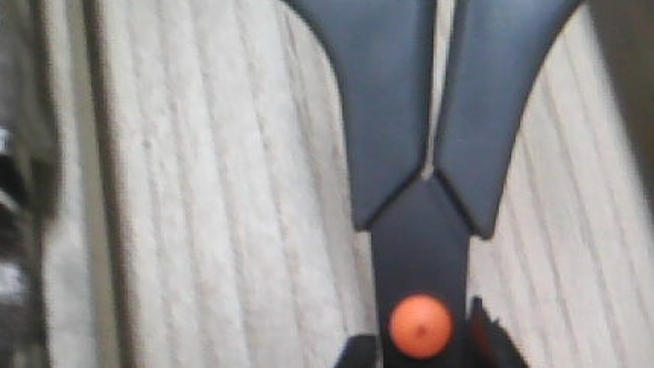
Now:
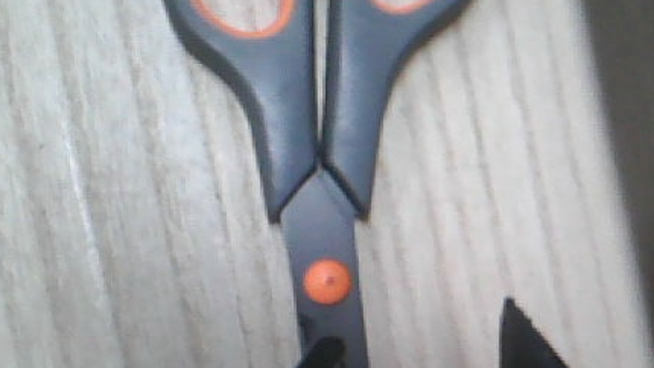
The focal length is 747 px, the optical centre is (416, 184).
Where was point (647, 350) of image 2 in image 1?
out of view
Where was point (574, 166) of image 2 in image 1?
[640, 301]
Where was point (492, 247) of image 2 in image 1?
out of view
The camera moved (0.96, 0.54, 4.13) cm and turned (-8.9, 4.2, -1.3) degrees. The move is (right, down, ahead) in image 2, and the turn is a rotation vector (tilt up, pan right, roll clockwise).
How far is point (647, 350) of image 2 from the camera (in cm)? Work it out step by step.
Match in image 1: out of view, so can't triangulate
Depth: about 19.3 cm
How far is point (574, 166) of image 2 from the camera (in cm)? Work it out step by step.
Match in image 1: (640, 301)
Lens distortion: small
With the camera's turn undone = (640, 301) rotated by (8.9, -4.2, 1.3) degrees = (578, 187)
Parallax in y = 187 - 166 = 21 px
Pixels from centre = 187 - 184 = 3 px
Depth = (focal length * move down - pixels from centre * move ahead) / parallax = (747 * 0.54 - 3 * 4.13) / 21 = (403.38 - 12.39) / 21 = 390.99 / 21 = 18.6 cm
